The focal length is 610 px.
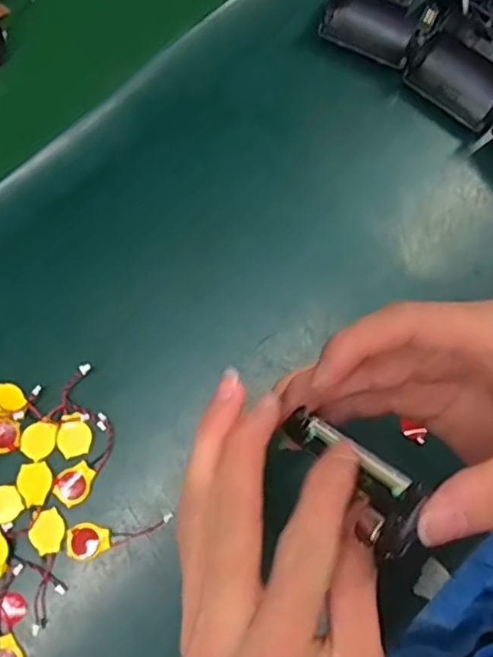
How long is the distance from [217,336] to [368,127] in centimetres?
17.5

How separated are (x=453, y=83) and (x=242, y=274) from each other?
0.196 metres

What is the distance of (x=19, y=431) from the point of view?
357mm

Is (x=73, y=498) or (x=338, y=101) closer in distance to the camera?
(x=73, y=498)

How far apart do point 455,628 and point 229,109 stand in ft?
1.245

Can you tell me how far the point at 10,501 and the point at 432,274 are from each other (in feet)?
0.955

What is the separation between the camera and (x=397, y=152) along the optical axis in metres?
0.403

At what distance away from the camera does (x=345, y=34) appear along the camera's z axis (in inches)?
16.22

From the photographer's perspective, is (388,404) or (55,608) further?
(55,608)

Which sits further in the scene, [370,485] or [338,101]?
[338,101]

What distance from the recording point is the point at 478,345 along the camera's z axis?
243mm

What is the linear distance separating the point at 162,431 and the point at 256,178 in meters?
0.174

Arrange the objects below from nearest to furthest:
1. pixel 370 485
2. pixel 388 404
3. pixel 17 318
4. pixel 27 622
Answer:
1. pixel 370 485
2. pixel 388 404
3. pixel 27 622
4. pixel 17 318

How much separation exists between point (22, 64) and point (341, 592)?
41.7cm

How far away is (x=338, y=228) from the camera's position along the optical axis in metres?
0.394

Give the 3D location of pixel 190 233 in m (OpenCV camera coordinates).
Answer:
(-0.036, -0.061, 0.388)

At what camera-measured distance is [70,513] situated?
13.80 inches

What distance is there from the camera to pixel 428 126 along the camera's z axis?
1.351 feet

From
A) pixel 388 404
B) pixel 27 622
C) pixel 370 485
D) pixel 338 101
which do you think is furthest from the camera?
pixel 338 101

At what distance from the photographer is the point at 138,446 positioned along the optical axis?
36.2 centimetres

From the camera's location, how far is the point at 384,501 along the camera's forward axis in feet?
0.757

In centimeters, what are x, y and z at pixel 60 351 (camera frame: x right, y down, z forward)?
(-11.3, 1.4, 37.0)

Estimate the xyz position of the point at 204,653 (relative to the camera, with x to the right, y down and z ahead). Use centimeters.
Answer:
(-1.4, 10.8, 20.8)
